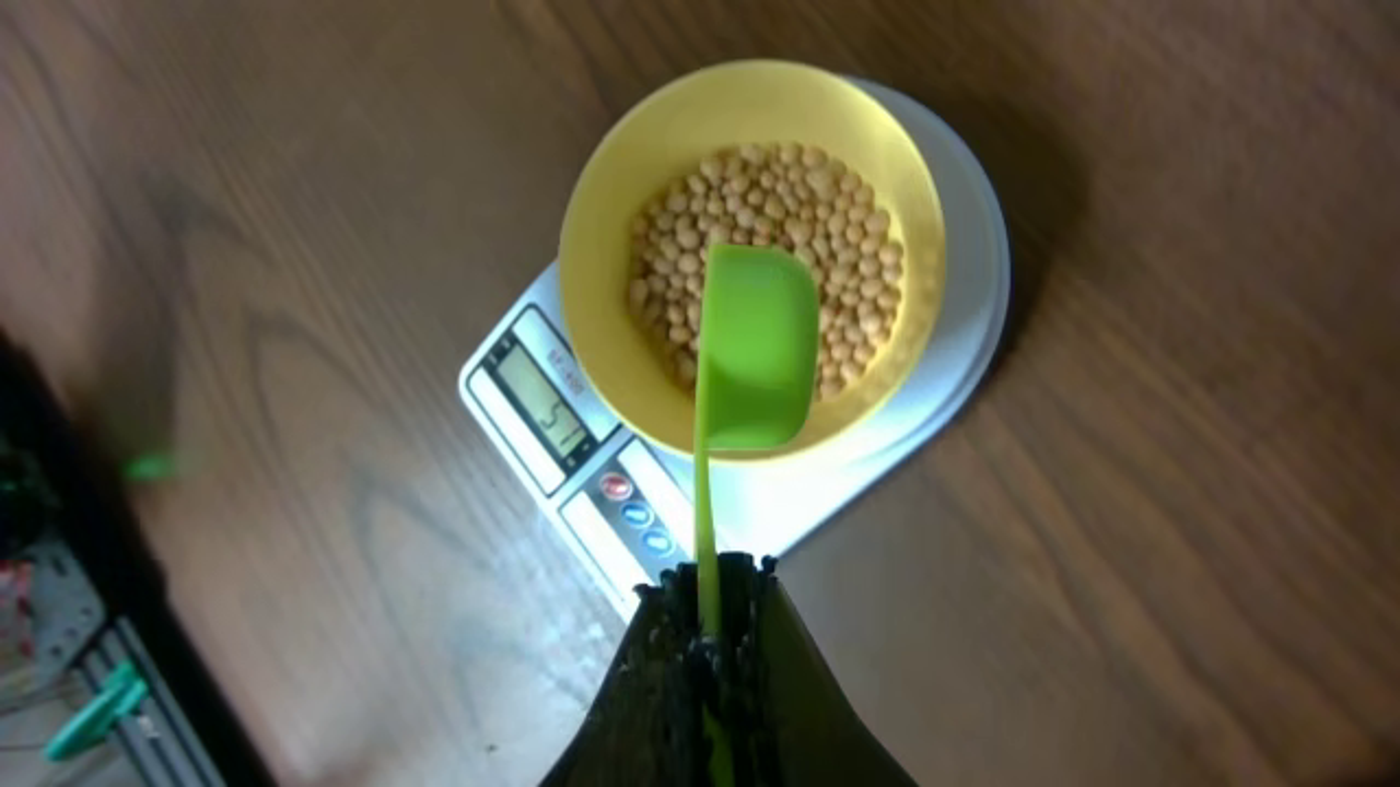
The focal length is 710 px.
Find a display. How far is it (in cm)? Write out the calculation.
Pixel: (517, 370)
Endpoints: (507, 355), (574, 447)
Span in the image = √((574 − 507)² + (447 − 355)²) = 114 px
Real span ≈ 5.1 cm
Depth = focal length × real span ÷ span in the image = 710 × 5.1 ÷ 114 = 31.8 cm
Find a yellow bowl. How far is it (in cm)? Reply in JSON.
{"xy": [751, 99], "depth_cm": 22.2}
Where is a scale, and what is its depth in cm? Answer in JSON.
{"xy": [604, 479], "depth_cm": 29.9}
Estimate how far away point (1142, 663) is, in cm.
25.2
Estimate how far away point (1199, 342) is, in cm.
24.4
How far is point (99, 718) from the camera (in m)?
0.406
